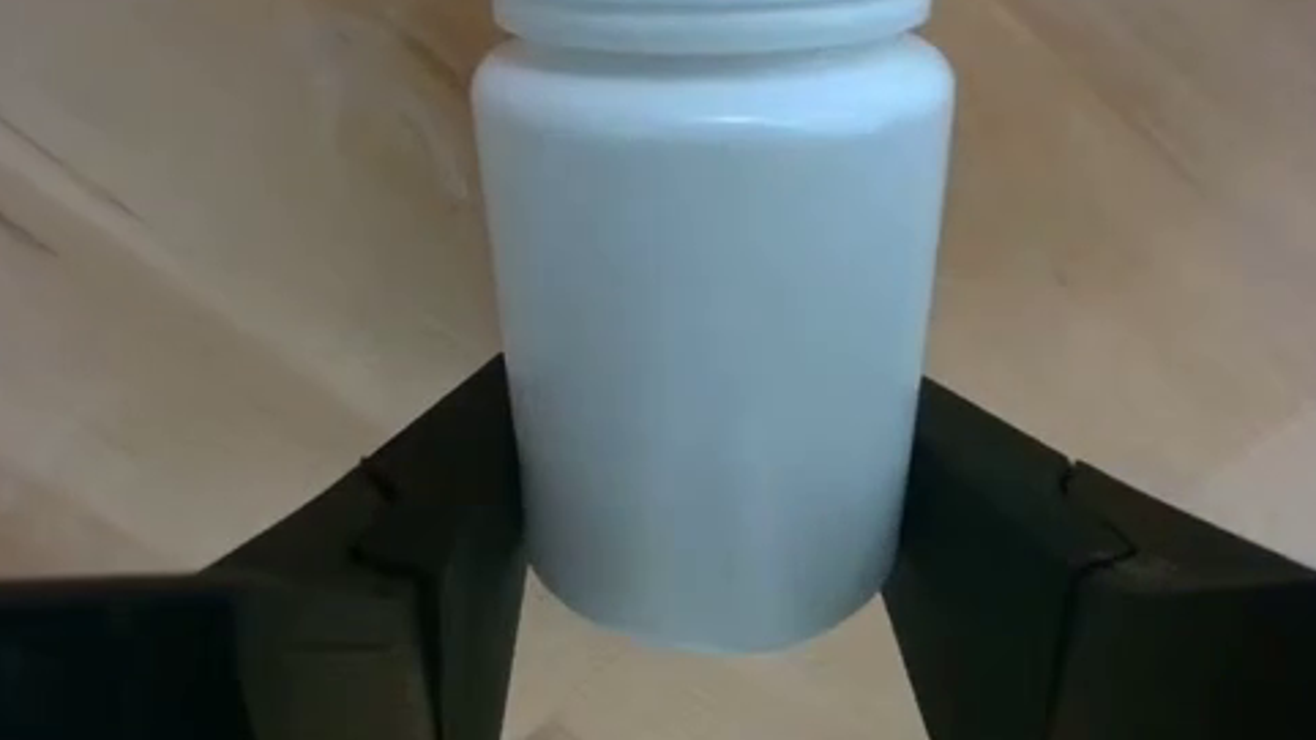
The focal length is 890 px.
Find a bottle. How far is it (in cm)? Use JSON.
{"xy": [713, 99], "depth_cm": 6.1}
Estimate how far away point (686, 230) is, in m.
0.063
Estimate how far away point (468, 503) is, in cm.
7.2
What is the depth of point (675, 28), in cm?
6.0
